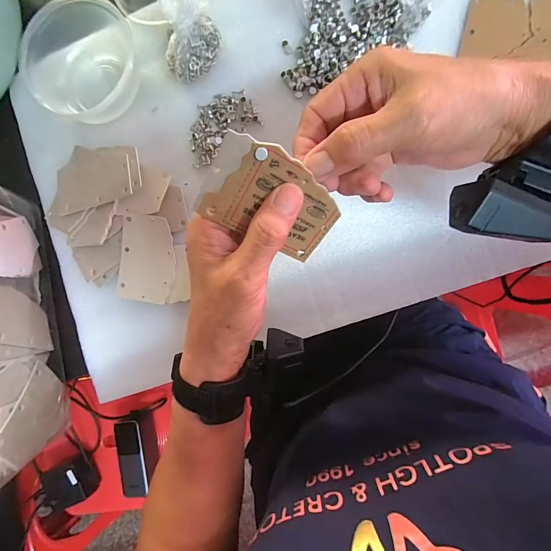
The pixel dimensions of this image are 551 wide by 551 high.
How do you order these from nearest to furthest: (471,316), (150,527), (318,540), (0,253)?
(318,540) < (150,527) < (0,253) < (471,316)

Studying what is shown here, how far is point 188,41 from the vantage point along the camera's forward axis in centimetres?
29.8

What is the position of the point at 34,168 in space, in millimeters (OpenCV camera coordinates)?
(-265, -117, 351)

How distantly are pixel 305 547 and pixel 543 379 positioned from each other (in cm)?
111.6

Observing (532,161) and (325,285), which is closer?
(532,161)

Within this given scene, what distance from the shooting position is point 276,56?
0.321 m

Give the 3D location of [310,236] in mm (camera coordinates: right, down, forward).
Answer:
(23, -26, 217)

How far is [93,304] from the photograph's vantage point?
1.099ft

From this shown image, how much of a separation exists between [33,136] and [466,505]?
48.9cm

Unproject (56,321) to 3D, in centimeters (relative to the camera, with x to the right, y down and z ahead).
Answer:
(-23.9, 4.9, 35.1)

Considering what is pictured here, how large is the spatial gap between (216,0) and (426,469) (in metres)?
0.438

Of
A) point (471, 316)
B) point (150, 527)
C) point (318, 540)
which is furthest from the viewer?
point (471, 316)

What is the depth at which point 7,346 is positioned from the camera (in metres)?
0.279

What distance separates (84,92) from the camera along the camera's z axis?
345mm

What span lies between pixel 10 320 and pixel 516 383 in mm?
510

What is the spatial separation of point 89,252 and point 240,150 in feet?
0.744

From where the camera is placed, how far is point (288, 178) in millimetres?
193

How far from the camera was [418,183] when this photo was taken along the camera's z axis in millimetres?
307

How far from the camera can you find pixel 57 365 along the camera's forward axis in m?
0.343

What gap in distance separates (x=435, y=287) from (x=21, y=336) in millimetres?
383

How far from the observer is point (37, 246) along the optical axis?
34.9 centimetres

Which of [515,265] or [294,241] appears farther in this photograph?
[515,265]

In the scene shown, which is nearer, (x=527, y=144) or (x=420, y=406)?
(x=527, y=144)
